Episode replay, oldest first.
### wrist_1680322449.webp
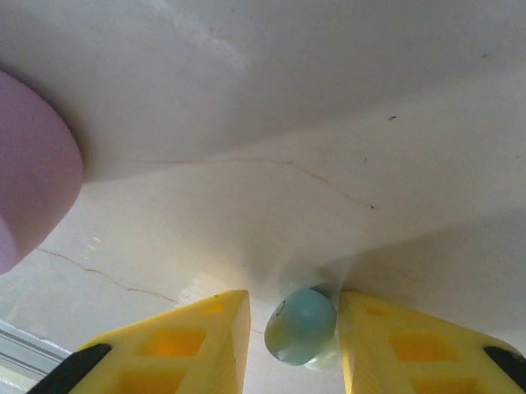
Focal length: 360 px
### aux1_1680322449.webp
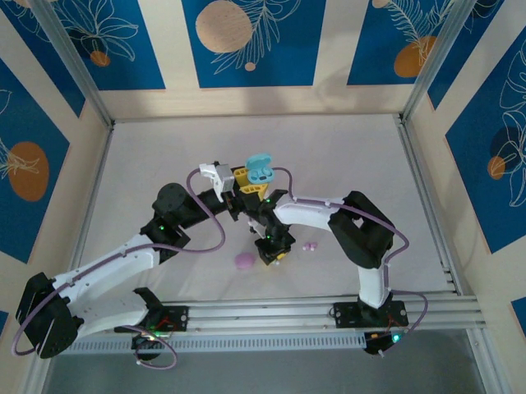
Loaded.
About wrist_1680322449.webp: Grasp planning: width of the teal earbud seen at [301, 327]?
18 millimetres

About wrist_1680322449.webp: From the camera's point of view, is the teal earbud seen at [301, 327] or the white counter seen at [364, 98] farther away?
the teal earbud

